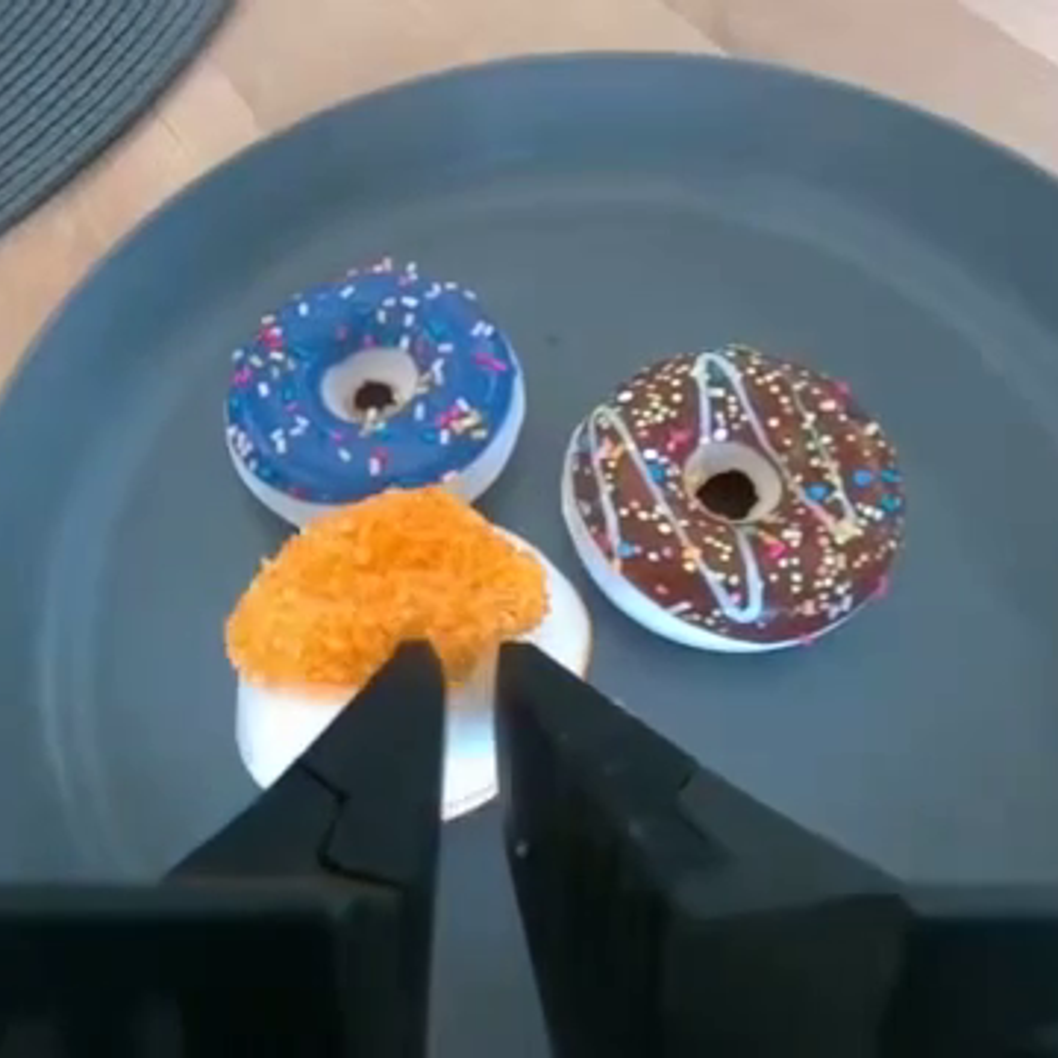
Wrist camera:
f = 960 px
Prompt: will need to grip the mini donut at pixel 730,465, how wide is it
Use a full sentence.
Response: The breadth of the mini donut at pixel 730,465 is about 4.6 centimetres.

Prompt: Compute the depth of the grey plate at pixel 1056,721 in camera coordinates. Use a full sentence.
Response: Along the camera's viewing axis, the grey plate at pixel 1056,721 is 13.2 centimetres out.

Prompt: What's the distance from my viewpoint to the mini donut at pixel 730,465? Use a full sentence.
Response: In camera coordinates, the mini donut at pixel 730,465 has a depth of 14.1 centimetres.

